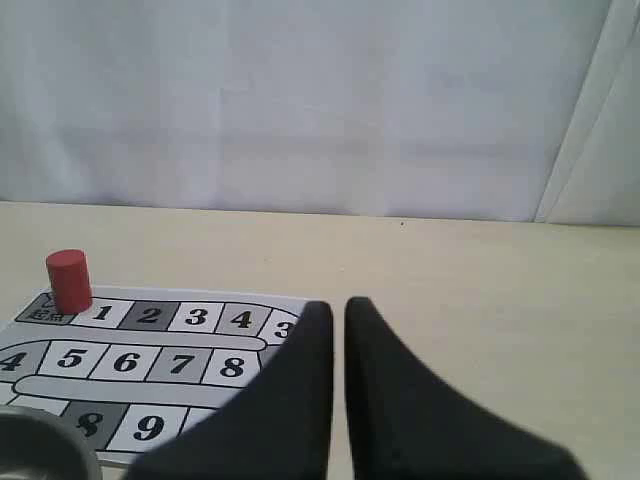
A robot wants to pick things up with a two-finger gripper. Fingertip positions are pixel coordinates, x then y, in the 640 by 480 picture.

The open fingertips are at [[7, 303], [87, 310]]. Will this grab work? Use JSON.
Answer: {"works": false, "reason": "misses"}

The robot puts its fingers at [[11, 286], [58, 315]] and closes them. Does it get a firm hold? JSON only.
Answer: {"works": false, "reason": "misses"}

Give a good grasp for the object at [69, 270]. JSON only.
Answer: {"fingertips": [[38, 290], [101, 277]]}

